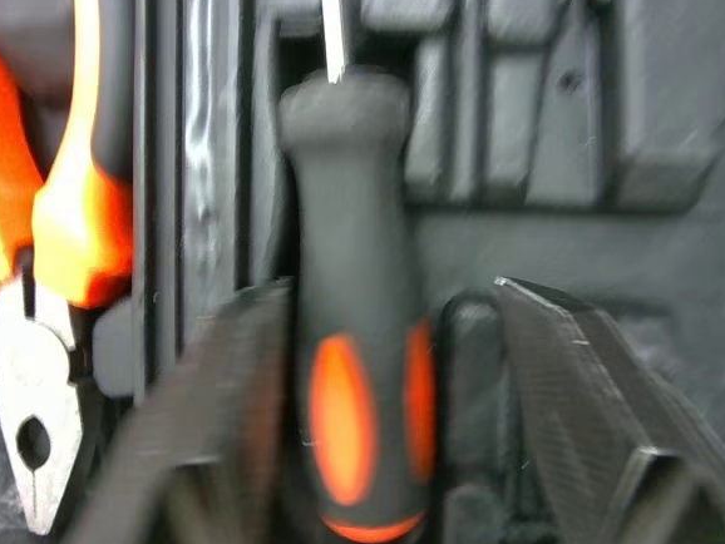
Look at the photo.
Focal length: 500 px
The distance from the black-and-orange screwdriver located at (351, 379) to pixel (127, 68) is 79 millimetres.
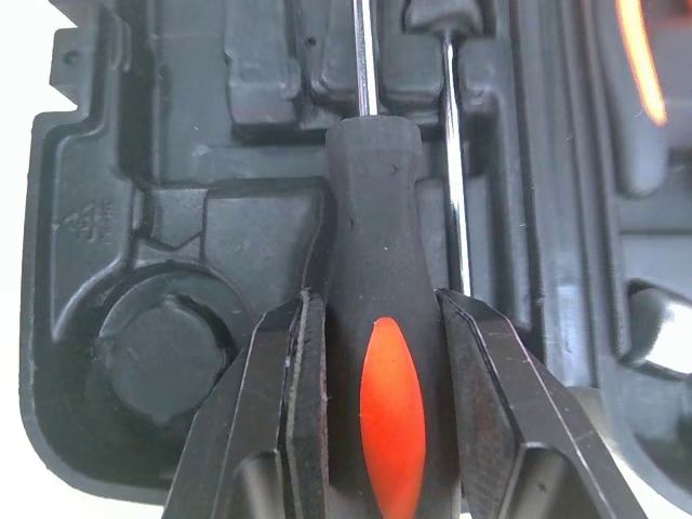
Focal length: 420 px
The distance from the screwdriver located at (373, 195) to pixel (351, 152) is 11 millimetres.
